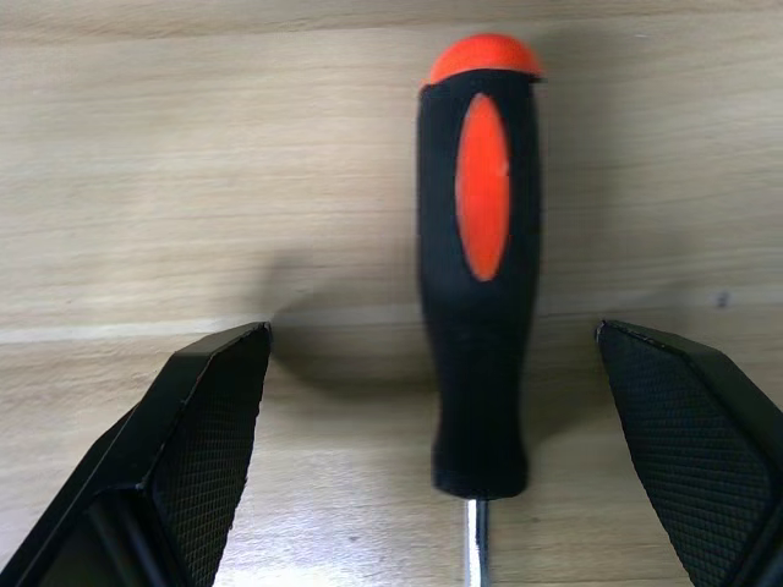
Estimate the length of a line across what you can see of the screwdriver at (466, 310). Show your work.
Real span ~ 2.0 cm
Endpoints: (423, 310), (531, 310)
Apparent span = 531 - 423 = 108 px
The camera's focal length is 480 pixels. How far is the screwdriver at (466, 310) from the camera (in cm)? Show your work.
Depth = focal length * real span / apparent span = 480 * 2.0 / 108 = 8.9 cm
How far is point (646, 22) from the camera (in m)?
0.106
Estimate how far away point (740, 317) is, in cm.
10.1
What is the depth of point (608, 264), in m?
0.102
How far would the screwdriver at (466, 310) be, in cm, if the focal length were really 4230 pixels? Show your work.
Depth = focal length * real span / apparent span = 4230 * 2.0 / 108 = 78.3 cm
